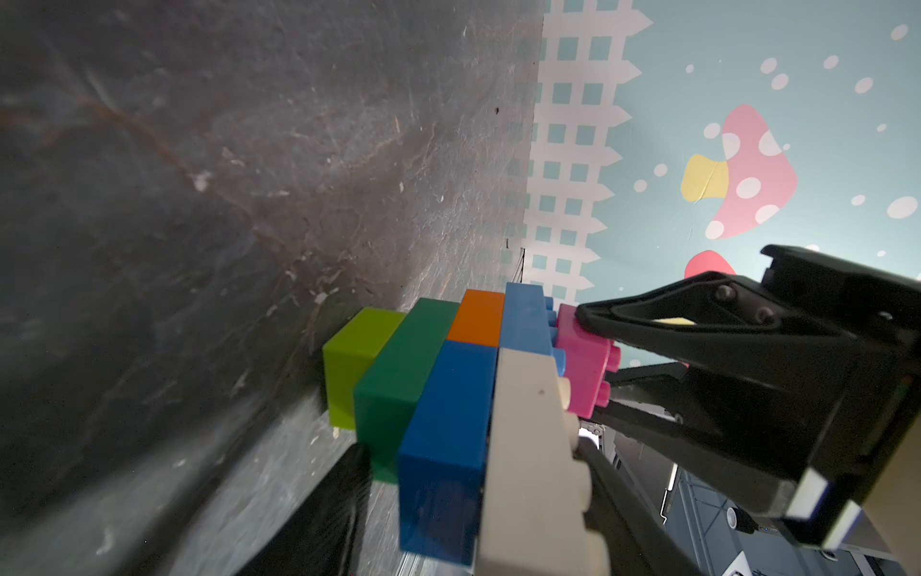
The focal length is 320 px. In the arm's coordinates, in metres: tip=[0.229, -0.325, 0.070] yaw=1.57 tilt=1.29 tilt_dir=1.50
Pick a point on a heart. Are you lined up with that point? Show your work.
Heart: pixel (428, 379)
Going straight down, the gripper lands at: (391, 440)
Error right in the image: about 0.016 m
Error up in the image: about 0.011 m
Image right, in the arm's axes = (cos(yaw), sin(yaw)) = (cos(1.57), sin(1.57)) = (0.001, 1.000)
Image up, in the arm's axes = (-sin(yaw), cos(yaw)) = (-1.000, 0.001)
Move = error right * image right + error up * image up = 0.016 * (0.001, 1.000) + 0.011 * (-1.000, 0.001) = (-0.011, 0.016) m
New position = tip + move = (0.229, -0.325) + (-0.011, 0.016) = (0.218, -0.309) m
Length of the move = sqrt((-0.011)^2 + 0.016^2) = 0.019 m
Lined up (within 0.02 m)? 0.019 < 0.02, so yes
